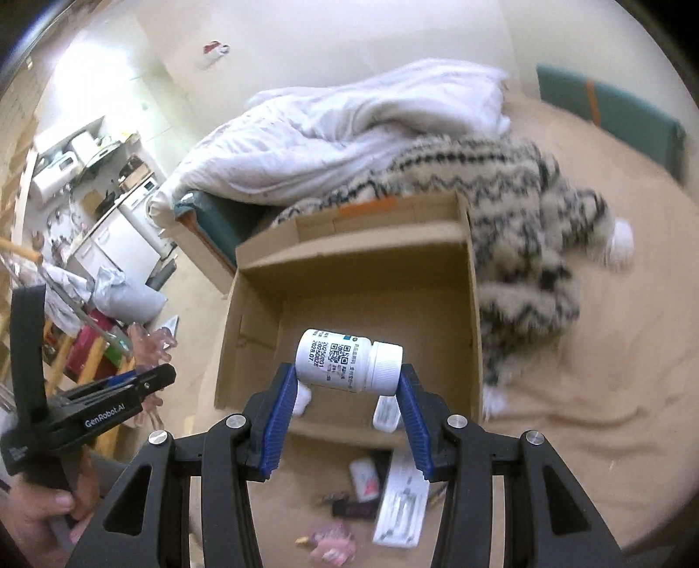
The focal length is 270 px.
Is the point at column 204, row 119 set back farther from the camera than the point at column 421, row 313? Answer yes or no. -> yes
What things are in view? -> In view are a gripper holding a white bottle, an open cardboard box, a white duvet, a patterned knit fabric, small packaged items, a hand holding a black device, and a kitchen area.
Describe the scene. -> A black gripper with blue pads holds a white labelled bottle in front of an open cardboard box on a beige cloth-covered surface. A white duvet and a black-and-white patterned fabric lie behind the box, with small items in front of it. On the left, a hand holds a black device, and a kitchen area is visible in the background.
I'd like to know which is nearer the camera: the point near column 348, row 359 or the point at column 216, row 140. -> point near column 348, row 359
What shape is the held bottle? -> A short cylinder
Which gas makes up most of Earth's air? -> Nitrogen
